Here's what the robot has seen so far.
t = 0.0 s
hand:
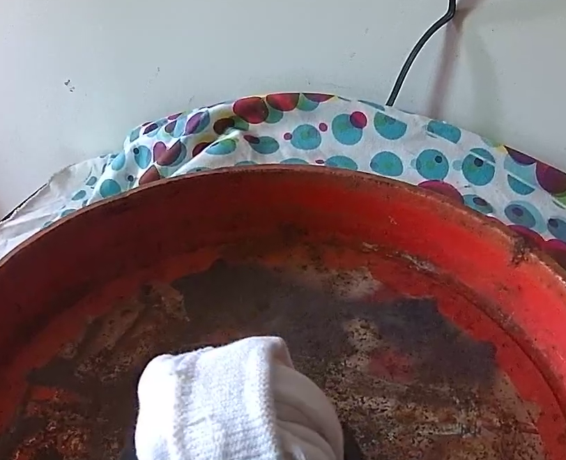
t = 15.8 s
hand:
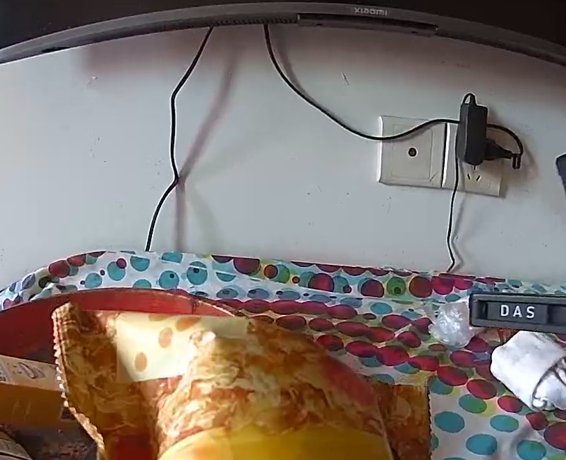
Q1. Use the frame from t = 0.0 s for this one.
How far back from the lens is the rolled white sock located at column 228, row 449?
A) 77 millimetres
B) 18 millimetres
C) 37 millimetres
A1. A

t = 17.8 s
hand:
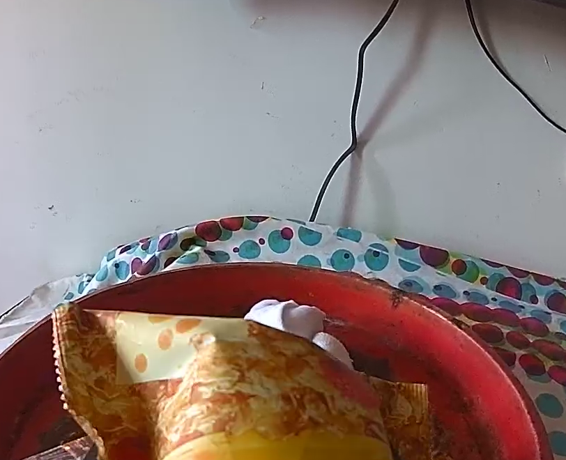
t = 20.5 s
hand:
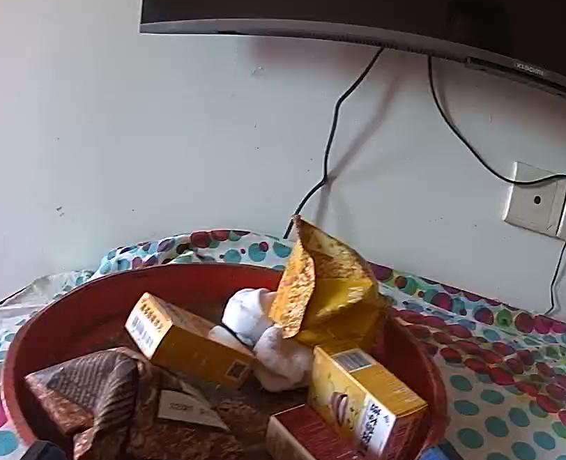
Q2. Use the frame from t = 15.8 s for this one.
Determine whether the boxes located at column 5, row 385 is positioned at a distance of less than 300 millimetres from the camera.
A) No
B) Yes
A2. B

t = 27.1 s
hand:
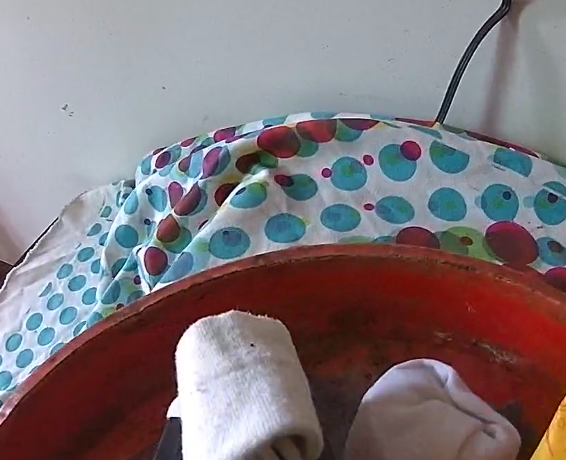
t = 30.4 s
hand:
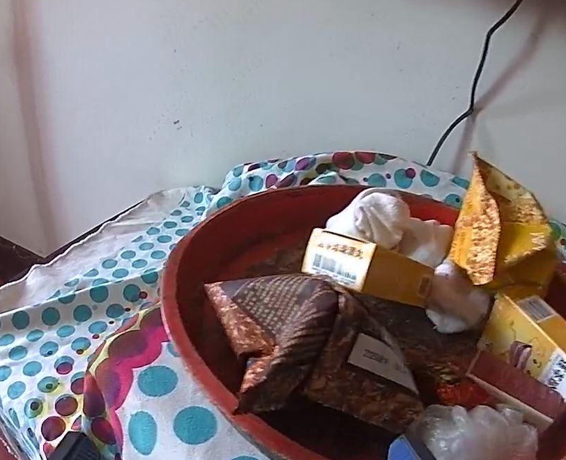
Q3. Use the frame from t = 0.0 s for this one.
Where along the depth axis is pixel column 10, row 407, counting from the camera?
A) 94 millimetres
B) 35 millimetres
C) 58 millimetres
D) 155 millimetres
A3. D

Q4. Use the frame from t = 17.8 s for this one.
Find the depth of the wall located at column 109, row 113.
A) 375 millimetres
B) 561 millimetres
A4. B

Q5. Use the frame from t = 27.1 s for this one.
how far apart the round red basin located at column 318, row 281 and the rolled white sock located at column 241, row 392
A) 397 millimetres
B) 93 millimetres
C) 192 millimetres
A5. B

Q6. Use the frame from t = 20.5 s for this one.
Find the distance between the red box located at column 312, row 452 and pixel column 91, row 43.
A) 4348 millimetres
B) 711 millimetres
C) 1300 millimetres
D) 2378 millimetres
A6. B

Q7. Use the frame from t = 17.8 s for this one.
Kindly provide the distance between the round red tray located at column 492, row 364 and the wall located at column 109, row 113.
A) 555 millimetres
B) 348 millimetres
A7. A

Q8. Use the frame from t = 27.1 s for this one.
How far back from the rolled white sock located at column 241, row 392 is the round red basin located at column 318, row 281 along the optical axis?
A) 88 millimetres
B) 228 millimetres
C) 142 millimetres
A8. A

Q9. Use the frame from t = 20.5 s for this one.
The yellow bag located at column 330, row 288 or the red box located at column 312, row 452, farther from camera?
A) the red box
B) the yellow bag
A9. B

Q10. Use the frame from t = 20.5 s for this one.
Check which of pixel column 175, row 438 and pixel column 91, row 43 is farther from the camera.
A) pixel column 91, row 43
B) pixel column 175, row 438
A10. A

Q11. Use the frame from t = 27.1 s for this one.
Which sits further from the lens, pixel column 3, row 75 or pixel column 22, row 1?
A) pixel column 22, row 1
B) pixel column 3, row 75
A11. B

